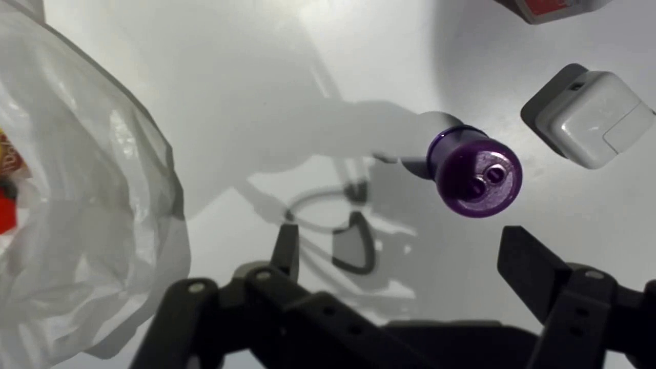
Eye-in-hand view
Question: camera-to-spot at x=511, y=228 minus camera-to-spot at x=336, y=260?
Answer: Estimated -5.7 inches.

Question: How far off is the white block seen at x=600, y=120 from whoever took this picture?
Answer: Roughly 8.5 inches.

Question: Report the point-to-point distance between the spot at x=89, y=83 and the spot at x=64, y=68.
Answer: It comes to 0.6 inches.

